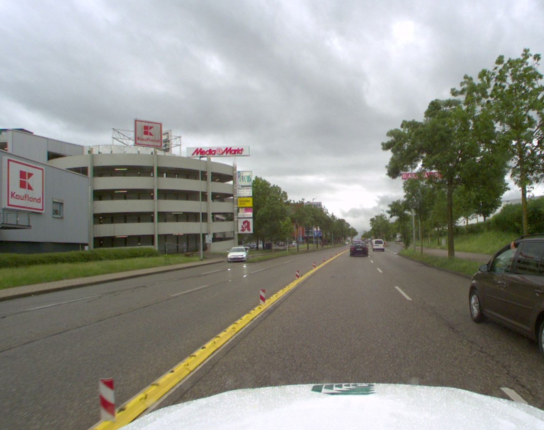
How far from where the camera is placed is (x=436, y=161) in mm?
17720

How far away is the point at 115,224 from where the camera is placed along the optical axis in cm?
5107

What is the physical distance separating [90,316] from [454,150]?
17125 mm

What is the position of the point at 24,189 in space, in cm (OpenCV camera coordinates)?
(-1982, -197, 3598)

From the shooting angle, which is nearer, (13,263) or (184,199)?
(13,263)

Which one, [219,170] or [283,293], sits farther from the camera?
[219,170]

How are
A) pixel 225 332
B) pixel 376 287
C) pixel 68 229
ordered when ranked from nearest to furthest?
pixel 225 332
pixel 376 287
pixel 68 229

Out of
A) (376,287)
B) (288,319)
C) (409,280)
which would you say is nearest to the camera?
(288,319)

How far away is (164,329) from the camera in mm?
7344

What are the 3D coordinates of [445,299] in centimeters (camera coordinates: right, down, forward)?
(451, 214, 916)

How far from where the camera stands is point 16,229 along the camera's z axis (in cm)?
3518

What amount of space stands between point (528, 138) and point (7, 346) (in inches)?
543

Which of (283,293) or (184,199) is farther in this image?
(184,199)

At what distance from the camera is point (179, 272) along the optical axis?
26.0 m

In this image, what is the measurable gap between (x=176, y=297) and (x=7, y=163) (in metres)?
29.0

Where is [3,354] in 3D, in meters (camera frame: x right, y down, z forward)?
(-3.94, 2.10, 6.47)

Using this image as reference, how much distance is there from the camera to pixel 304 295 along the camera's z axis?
35.2 ft

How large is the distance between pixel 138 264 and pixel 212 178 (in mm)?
42156

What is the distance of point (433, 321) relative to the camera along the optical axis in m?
6.60

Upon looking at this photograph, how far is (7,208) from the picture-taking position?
113ft

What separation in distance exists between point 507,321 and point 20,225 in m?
38.6

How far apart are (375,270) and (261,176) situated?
57.0 meters

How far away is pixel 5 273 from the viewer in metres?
21.0
